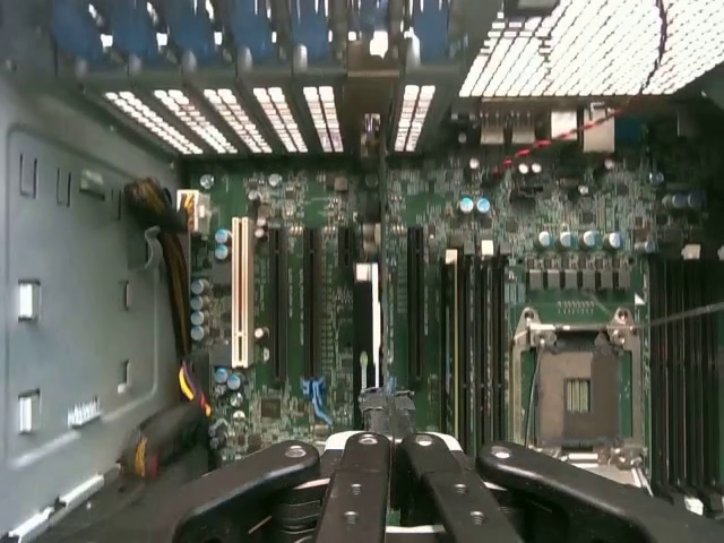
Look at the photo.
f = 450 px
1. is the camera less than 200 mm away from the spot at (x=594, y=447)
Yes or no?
no
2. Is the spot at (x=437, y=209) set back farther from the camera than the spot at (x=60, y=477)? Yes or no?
yes
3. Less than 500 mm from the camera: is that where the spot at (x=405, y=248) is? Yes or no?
yes
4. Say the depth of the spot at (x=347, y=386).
The spot at (x=347, y=386) sits about 266 mm away.
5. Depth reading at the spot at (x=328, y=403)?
I'd estimate 266 mm.
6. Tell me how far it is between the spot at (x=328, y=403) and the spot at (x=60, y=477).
~137 mm
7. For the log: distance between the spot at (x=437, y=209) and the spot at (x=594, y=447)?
Just about 168 mm.
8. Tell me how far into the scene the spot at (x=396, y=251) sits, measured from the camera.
Maybe 267 mm.
